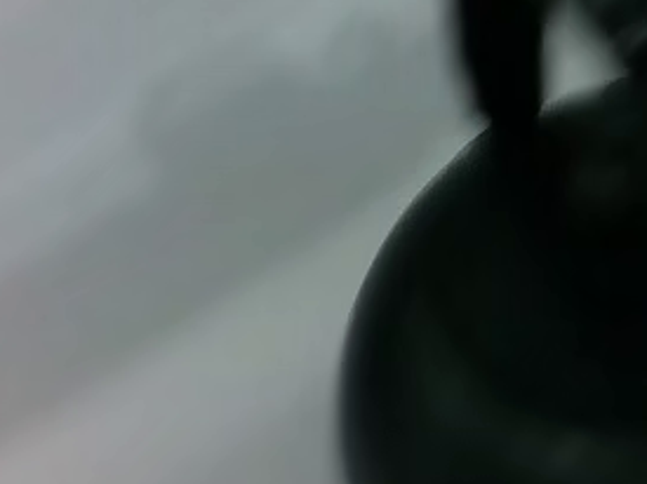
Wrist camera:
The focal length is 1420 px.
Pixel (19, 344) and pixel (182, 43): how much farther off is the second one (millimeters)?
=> About 72 mm.
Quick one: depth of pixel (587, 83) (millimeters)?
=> About 391 mm.
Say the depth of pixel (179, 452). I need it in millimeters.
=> About 356 mm.
